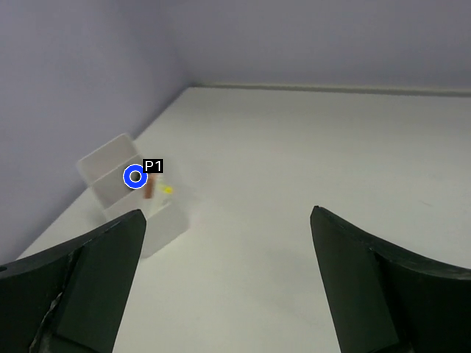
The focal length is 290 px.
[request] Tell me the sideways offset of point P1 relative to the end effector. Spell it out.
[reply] One hundred sixty-four millimetres left
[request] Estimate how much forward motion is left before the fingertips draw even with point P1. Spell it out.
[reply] Two hundred thirty-three millimetres
